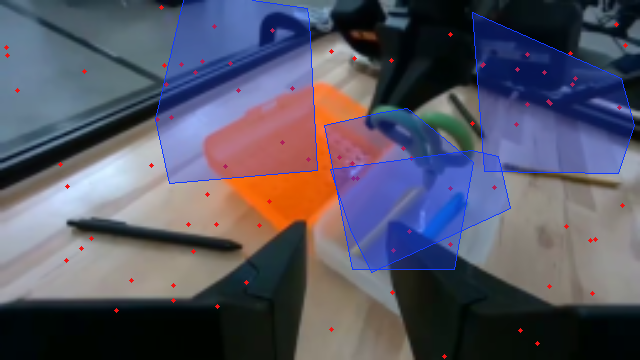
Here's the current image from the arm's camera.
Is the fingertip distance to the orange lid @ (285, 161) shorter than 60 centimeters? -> yes
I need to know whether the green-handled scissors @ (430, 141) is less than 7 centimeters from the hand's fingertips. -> no
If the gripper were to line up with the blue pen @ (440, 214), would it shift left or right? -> right
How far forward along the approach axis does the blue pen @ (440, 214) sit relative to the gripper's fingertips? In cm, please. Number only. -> 21.9
